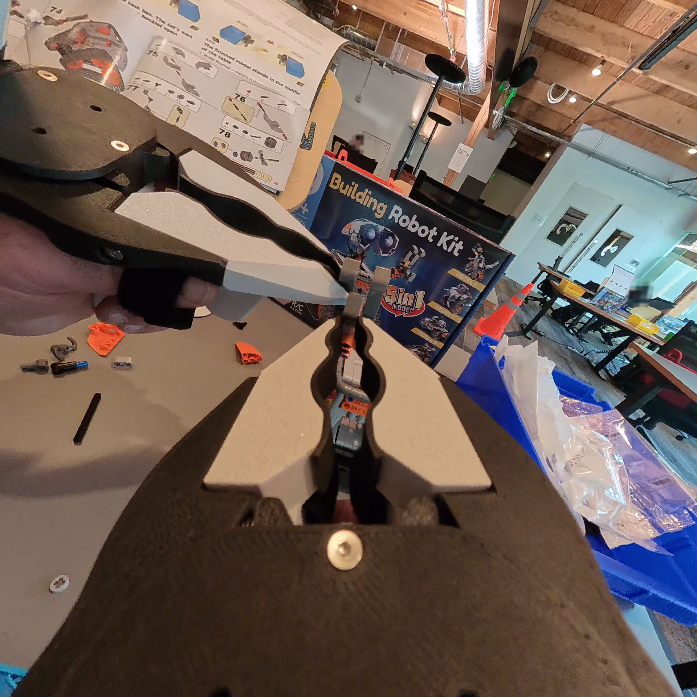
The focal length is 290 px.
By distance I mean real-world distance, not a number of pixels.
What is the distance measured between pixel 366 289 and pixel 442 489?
12.5 centimetres

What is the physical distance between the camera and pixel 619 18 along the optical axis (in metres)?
3.501

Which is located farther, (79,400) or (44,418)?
(79,400)

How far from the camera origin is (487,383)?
40.3cm

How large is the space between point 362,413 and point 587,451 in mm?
254

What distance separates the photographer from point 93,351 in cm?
28.7

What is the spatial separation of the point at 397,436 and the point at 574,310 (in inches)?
240.06

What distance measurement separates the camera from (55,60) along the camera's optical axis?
11.31 inches

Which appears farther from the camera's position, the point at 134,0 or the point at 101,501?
the point at 134,0

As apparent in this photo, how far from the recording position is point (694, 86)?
3610 mm

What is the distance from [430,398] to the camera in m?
0.086

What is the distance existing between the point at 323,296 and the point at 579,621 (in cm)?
13.0

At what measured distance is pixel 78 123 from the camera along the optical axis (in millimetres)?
113

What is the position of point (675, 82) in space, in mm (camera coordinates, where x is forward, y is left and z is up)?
(3650, -4080, 3314)

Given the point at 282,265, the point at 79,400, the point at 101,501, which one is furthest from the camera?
the point at 79,400

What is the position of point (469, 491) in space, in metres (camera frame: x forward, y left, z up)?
(0.063, -0.026, -0.031)

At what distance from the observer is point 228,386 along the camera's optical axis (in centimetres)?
31.9
